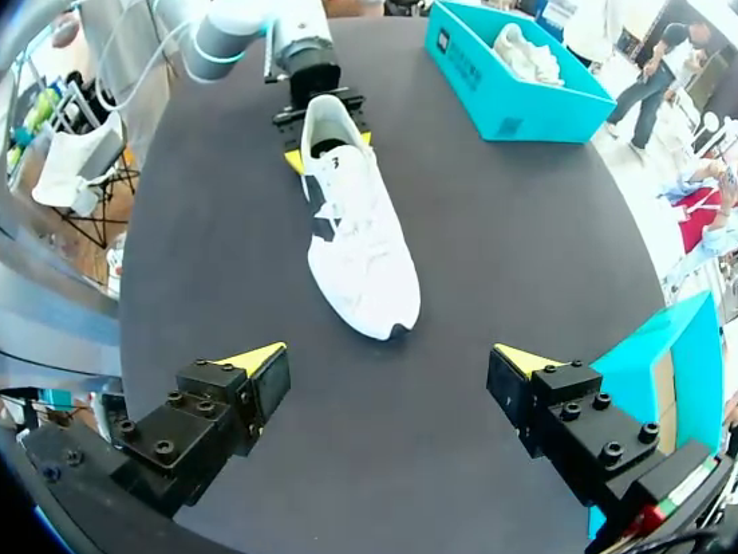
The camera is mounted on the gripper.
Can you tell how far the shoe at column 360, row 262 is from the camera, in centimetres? About 27.4 centimetres.
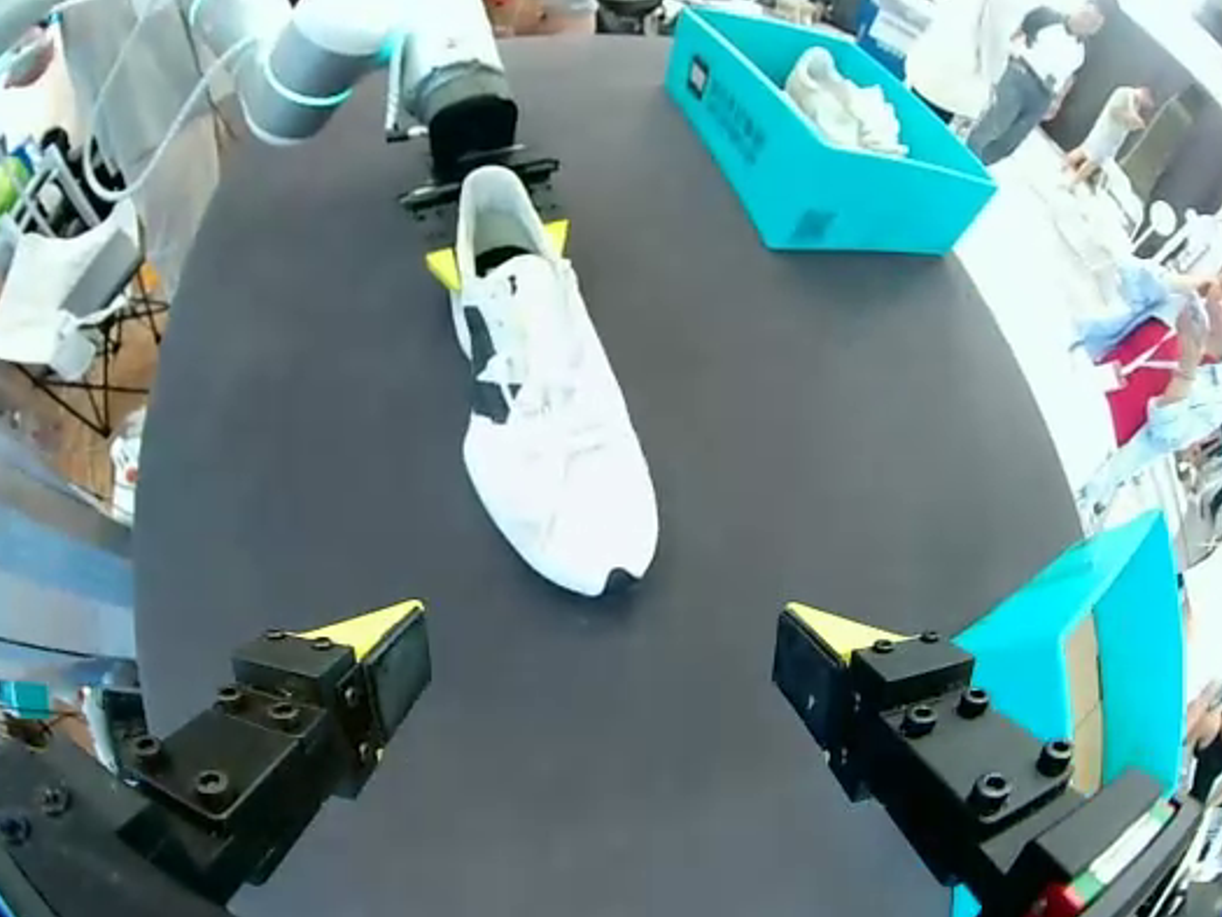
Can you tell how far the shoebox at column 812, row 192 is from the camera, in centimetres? About 38.6 centimetres.
